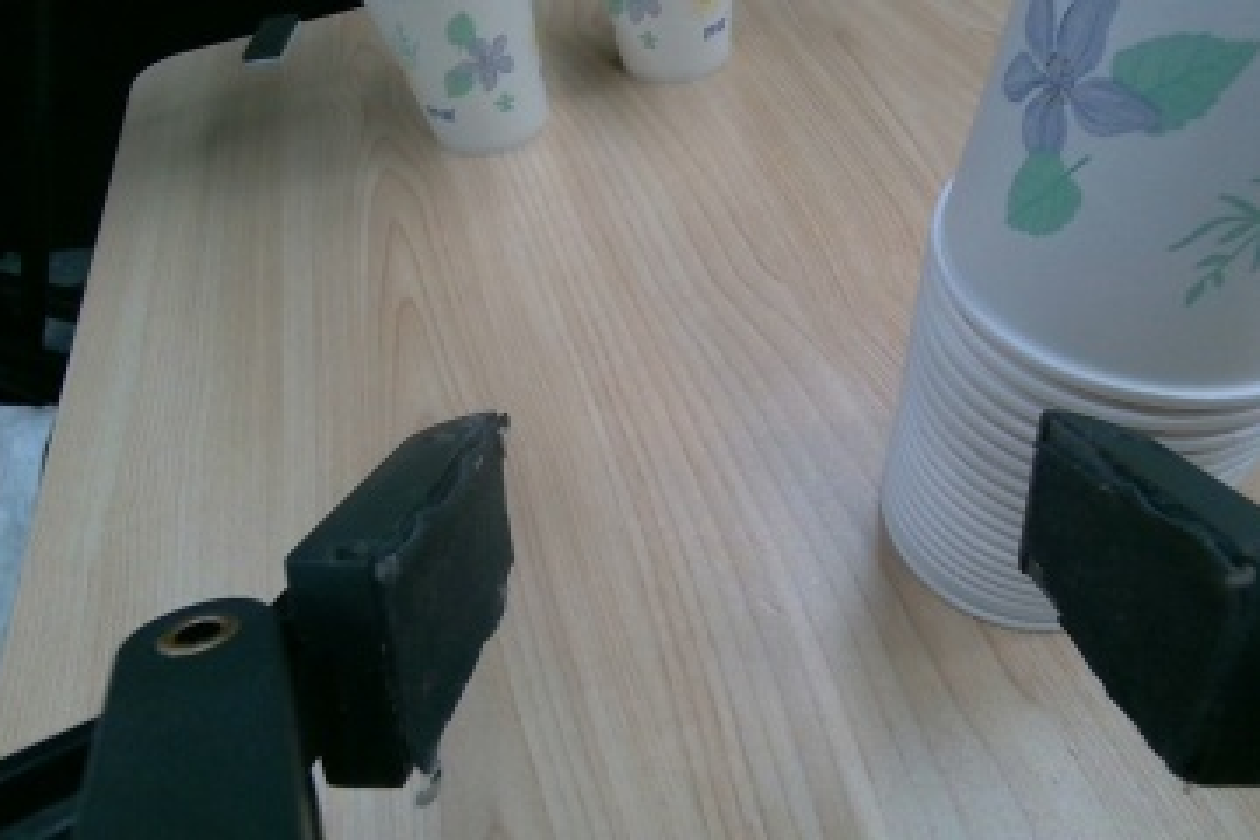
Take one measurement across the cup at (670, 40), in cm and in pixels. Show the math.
Physical span ≈ 5.1 cm
Endpoints: (617, 40), (729, 40)
Span in pixels = 729 − 617 = 112 px
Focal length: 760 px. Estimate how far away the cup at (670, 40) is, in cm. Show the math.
Depth = focal length × physical span ÷ span in pixels = 760 × 5.1 ÷ 112 = 34.6 cm
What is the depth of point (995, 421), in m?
0.137
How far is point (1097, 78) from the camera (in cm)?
9.3
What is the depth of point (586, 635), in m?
0.200
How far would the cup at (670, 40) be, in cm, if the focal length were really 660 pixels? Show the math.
Depth = focal length × physical span ÷ span in pixels = 660 × 5.1 ÷ 112 = 30.1 cm
